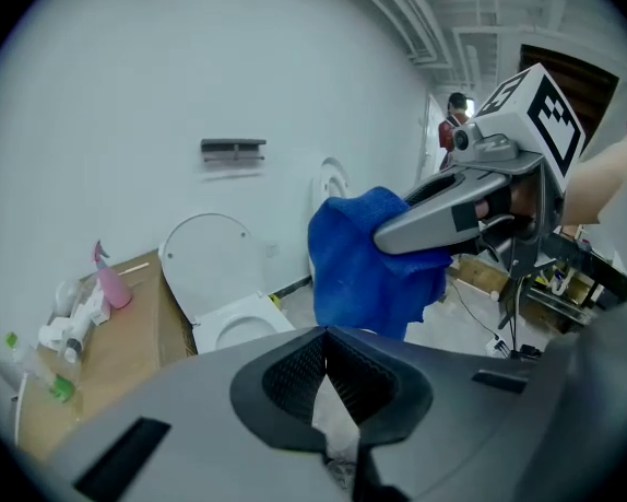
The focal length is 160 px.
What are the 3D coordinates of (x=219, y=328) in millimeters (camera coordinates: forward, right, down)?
(604, -387, 317)

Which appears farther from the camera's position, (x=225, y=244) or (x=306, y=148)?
(x=306, y=148)

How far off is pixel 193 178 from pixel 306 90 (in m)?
0.840

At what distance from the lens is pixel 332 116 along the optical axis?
0.973 meters

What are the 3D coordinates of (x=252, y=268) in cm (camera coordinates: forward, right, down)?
(72.9, -27.3, 8.0)

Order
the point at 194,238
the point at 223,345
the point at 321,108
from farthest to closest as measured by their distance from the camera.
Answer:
1. the point at 321,108
2. the point at 223,345
3. the point at 194,238

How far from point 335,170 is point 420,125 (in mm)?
2127

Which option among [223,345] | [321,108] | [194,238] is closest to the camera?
[194,238]

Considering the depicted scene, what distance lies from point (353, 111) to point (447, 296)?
5.997ft

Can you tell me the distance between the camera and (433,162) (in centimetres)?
252.3

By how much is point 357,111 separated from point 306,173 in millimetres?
753

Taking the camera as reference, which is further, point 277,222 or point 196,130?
point 277,222

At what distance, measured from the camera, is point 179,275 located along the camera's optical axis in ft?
1.780

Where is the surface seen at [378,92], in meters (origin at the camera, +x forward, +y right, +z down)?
(1.120, 0.591, -1.507)

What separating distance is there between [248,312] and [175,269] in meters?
0.344

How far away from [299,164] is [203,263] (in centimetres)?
79.2

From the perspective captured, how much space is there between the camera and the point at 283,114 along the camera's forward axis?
77.9 centimetres

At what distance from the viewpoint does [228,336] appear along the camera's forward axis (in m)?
0.682

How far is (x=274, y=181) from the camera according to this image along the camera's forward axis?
0.929 meters

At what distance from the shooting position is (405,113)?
1.517 meters

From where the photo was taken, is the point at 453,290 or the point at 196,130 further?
the point at 453,290

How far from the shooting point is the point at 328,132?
1.009 metres

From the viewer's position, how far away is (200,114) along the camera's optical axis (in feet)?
1.778
